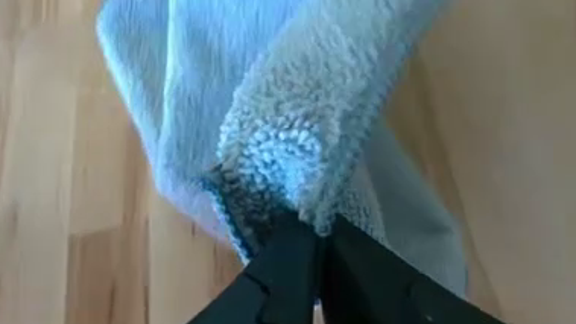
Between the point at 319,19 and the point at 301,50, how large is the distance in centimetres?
1.0

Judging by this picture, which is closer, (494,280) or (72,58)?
(494,280)

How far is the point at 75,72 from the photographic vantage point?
0.277 metres

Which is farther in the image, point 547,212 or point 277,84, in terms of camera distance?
point 547,212

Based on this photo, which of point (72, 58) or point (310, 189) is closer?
point (310, 189)

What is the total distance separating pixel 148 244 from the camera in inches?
8.99

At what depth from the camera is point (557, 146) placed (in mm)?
201

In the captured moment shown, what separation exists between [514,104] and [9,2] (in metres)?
0.306

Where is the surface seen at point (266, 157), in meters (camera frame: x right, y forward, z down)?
(-0.005, 0.107, -0.001)

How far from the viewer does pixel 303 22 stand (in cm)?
12.1

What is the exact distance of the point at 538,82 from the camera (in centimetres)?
21.1

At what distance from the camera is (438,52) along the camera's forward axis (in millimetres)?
227

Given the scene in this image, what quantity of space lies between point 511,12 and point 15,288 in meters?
0.269

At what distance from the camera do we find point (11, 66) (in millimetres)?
291

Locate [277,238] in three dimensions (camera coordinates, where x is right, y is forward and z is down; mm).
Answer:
(-2, 90, 14)

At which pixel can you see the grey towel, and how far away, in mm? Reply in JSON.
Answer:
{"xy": [277, 169], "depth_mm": 106}

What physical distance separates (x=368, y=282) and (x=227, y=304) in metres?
0.021

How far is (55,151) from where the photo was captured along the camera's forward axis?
0.261m
